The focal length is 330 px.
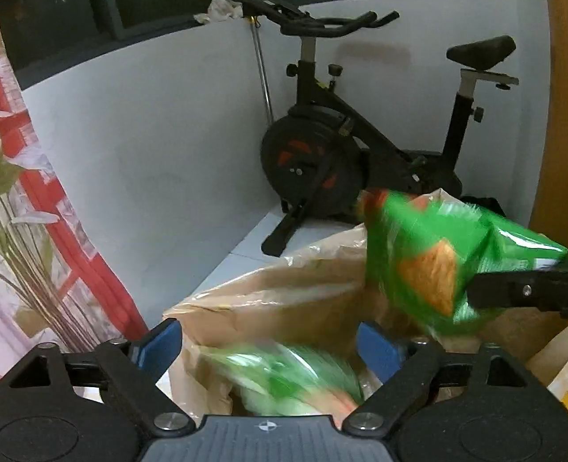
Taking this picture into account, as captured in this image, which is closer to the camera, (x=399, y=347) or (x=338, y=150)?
(x=399, y=347)

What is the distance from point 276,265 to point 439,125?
123.2 centimetres

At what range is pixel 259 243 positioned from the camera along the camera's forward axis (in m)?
1.520

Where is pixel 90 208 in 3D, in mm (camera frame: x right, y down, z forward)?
(-572, -73, 862)

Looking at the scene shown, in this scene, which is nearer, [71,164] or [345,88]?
[71,164]

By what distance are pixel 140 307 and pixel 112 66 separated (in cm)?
82.8

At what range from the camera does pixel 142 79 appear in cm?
95.9

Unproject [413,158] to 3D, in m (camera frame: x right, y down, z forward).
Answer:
(0.442, -0.248, 1.050)

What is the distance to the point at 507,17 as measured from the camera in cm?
79.4

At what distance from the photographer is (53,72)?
713 millimetres

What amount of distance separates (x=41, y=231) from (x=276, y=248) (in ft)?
3.434

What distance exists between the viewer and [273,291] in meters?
0.281

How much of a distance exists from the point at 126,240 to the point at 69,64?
61.0 cm

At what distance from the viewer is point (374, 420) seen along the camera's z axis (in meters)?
0.058

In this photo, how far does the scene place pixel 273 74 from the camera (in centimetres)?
146.4

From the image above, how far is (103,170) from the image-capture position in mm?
887

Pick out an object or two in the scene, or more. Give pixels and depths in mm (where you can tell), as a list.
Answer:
- blurred green snack packet (298, 379)
- brown paper bag (276, 299): 277 mm

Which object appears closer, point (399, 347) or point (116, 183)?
point (399, 347)
